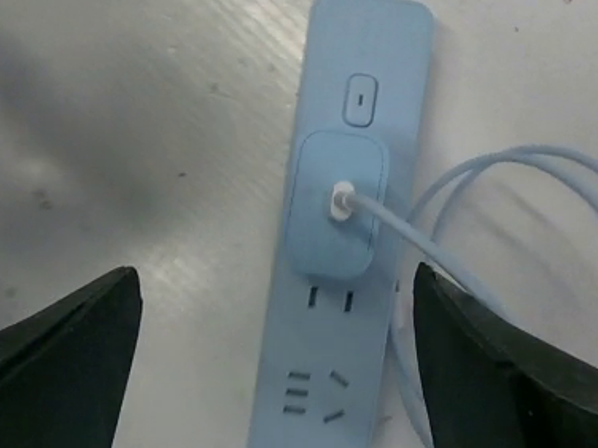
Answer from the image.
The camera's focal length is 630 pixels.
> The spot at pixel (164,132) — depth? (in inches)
9.8 inches.
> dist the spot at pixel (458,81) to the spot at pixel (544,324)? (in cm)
10.1 centimetres.
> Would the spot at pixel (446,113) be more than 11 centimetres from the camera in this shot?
Yes.
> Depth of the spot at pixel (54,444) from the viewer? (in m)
0.100 metres.
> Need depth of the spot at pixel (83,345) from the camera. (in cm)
11.1 centimetres.
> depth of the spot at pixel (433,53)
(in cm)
24.2 centimetres.
